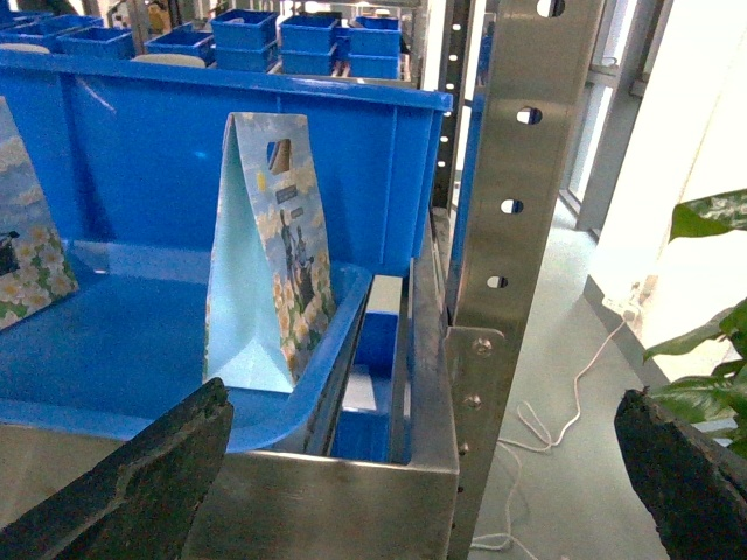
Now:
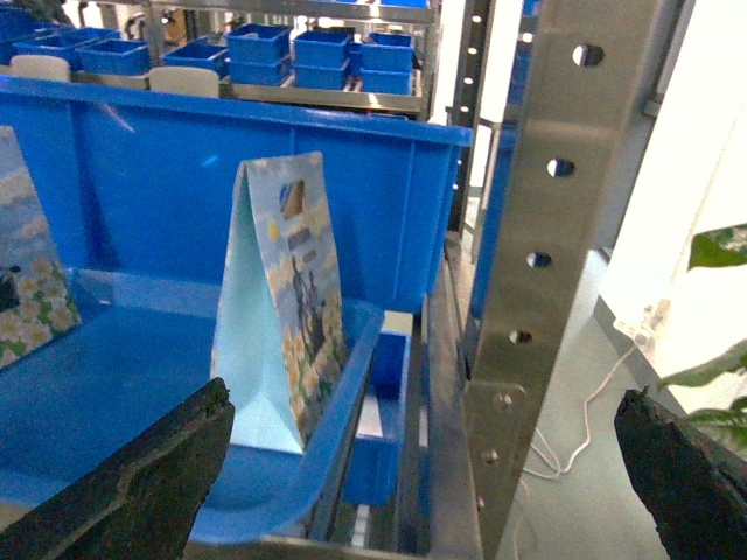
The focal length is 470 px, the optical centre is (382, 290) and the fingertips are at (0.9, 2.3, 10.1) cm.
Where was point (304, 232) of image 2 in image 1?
[291, 189]
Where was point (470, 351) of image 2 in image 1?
[452, 301]
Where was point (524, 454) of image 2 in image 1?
[505, 400]
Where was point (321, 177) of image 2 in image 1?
[307, 139]
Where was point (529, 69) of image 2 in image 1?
[496, 22]
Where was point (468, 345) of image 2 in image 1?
[450, 297]
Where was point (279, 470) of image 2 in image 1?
[271, 403]
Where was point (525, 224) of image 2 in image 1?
[498, 172]
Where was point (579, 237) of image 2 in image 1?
[548, 184]
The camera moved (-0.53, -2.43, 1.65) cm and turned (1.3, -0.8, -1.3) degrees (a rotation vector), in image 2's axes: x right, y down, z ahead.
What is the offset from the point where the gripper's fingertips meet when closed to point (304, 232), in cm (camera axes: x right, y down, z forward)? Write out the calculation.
Match in image 1: (291, 189)
Lens distortion: small
With the camera's turn undone = (291, 189) rotated by (-1.3, 0.8, 1.3) degrees = (300, 198)
Shift in y = 198 - 232 = -34 px
Pixels from centre = 198 - 290 = -92 px
Depth = (focal length * move down - pixels from centre * move ahead) / shift = (470 * (-2.43) - (-92) * 1.65) / (-34) = (-1142.1 - (-151.8)) / (-34) = -990.3 / (-34) = 29.1 cm
Right of the camera = (x - centre x) * depth / focal length = (304 - 382) * 29.1 / 470 = -4.8 cm
Down from the camera = (y - centre y) * depth / focal length = (232 - 290) * 29.1 / 470 = -3.6 cm
From the fingertips = (right, down, depth) - fingertips = (-4.8, -3.6, 29.1) - (0.9, 2.3, 10.1) = (-5.7, -5.9, 19.0) cm
Would the fingertips close on that exact spot? no
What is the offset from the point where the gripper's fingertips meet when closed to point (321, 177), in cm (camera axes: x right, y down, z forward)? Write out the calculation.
Match in image 1: (307, 139)
Lens distortion: small
With the camera's turn undone = (307, 139) rotated by (-1.3, 0.8, 1.3) degrees = (318, 149)
Shift in y = 149 - 177 = -28 px
Pixels from centre = 149 - 290 = -141 px
Depth = (focal length * move down - pixels from centre * move ahead) / shift = (470 * (-2.43) - (-141) * 1.65) / (-28) = (-1142.1 - (-232.65)) / (-28) = -909.45 / (-28) = 32.5 cm
Right of the camera = (x - centre x) * depth / focal length = (321 - 382) * 32.5 / 470 = -4.2 cm
Down from the camera = (y - centre y) * depth / focal length = (177 - 290) * 32.5 / 470 = -7.8 cm
From the fingertips = (right, down, depth) - fingertips = (-4.2, -7.8, 32.5) - (0.9, 2.3, 10.1) = (-5.1, -10.1, 22.4) cm
Would the fingertips close on that exact spot? no
